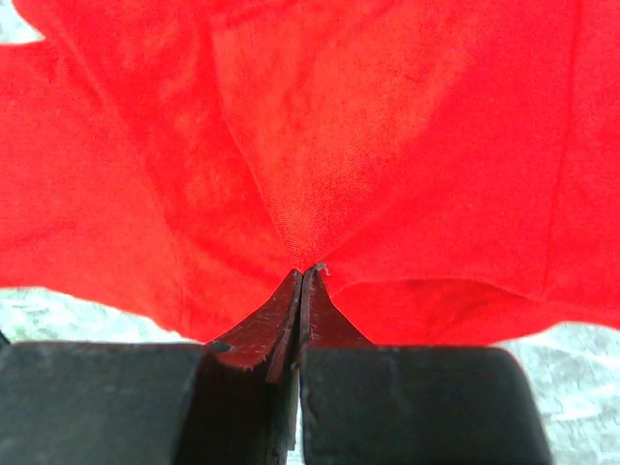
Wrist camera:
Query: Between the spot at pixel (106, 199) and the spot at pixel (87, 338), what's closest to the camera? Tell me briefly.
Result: The spot at pixel (106, 199), I think.
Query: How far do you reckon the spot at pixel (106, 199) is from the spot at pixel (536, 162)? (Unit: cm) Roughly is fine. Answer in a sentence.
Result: My estimate is 26 cm.
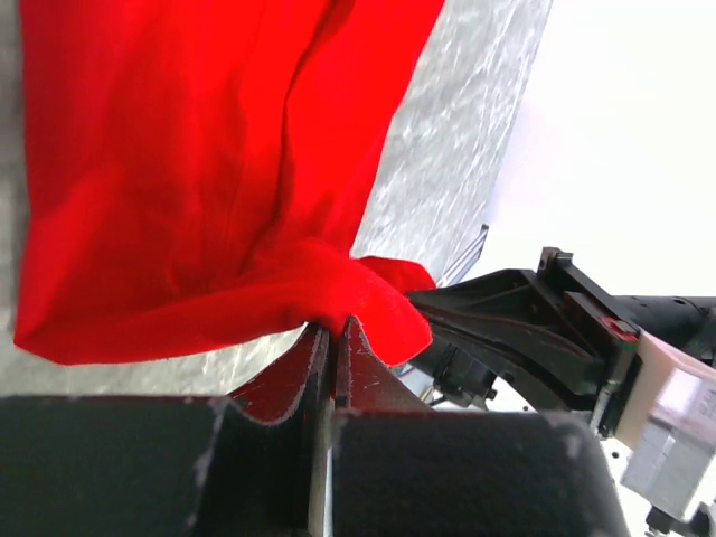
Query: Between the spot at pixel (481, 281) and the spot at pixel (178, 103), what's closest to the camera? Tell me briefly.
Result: The spot at pixel (178, 103), I think.
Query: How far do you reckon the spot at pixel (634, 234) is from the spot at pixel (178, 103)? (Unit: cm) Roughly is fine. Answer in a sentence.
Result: My estimate is 69 cm.
